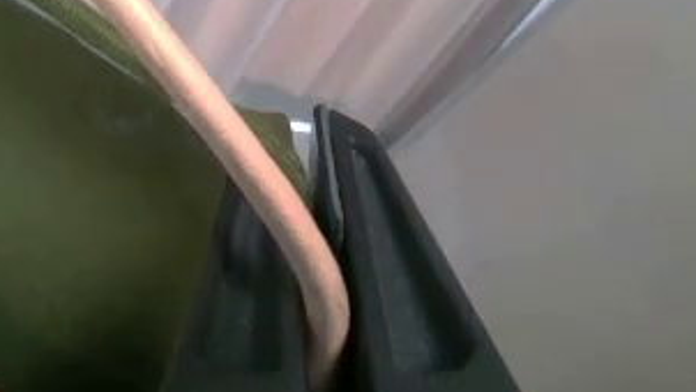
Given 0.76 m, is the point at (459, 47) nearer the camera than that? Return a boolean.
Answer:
false
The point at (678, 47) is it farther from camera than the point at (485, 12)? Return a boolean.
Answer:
false
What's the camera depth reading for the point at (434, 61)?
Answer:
1.43 m
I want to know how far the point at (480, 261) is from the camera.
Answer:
1.29 m
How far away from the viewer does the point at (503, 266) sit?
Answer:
1.24 m
